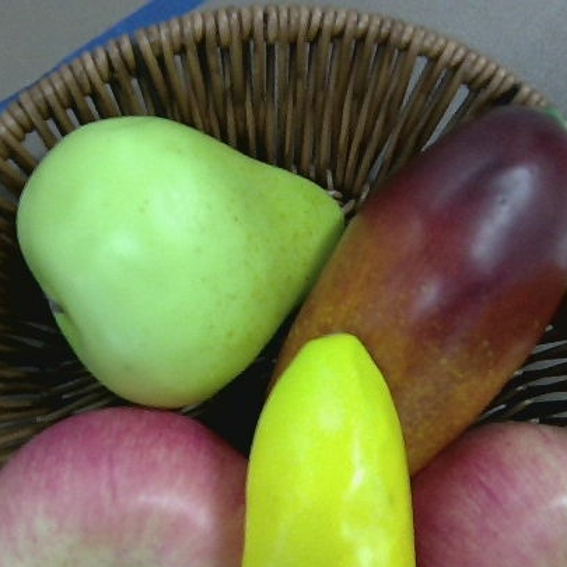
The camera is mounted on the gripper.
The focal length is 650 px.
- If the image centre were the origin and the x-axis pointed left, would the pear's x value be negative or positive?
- positive
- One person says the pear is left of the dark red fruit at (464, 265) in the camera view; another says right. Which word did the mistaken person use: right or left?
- right
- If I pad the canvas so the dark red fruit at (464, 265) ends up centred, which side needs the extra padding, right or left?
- right
